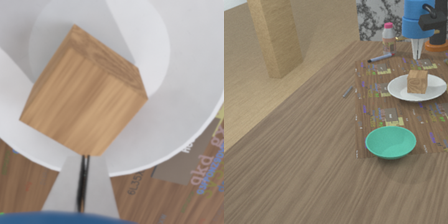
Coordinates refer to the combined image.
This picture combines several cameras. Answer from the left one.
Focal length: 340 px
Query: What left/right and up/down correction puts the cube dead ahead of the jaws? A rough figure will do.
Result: 0.00m left and 0.01m up in the gripper's own frame.
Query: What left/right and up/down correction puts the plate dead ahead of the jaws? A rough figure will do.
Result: 0.03m right and 0.03m up in the gripper's own frame.
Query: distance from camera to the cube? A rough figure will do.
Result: Looks like 0.17m.
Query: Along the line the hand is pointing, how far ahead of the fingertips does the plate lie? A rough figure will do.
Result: 0.10m or so.
